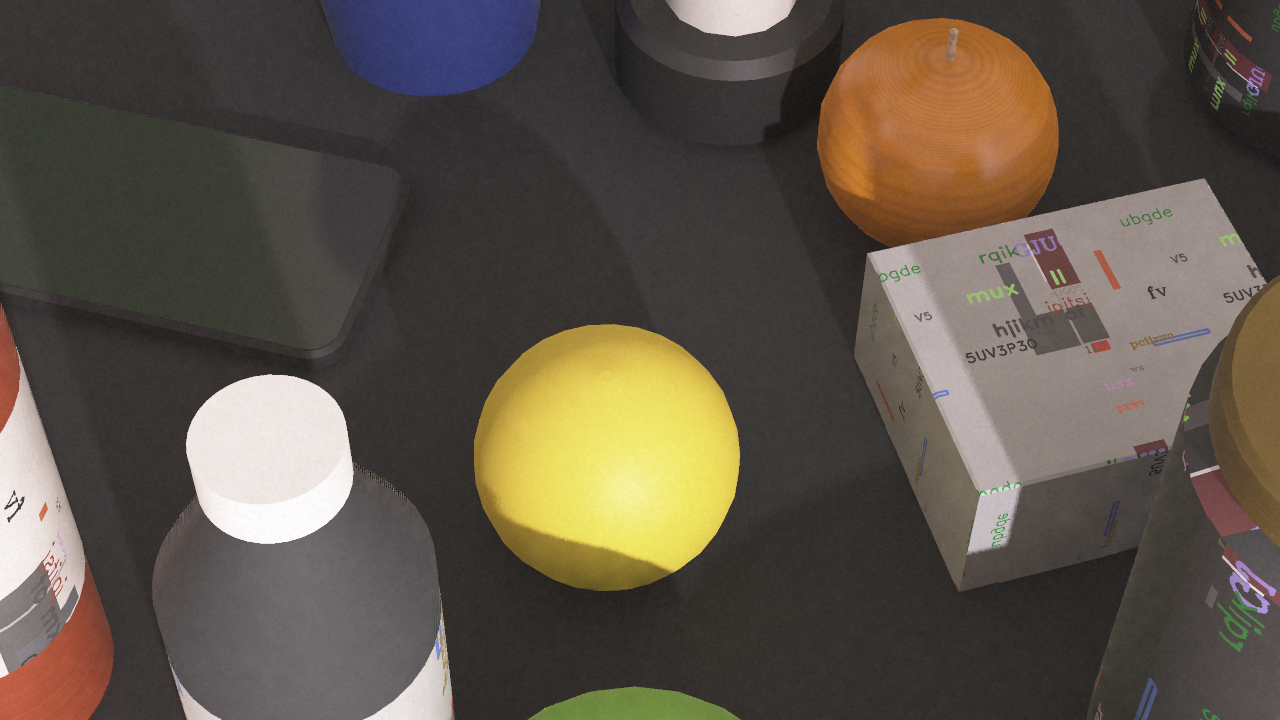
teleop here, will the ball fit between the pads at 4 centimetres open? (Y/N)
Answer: N.
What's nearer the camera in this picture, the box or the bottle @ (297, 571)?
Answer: The bottle.
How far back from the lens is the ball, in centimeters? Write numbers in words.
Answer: Fifty-five centimetres.
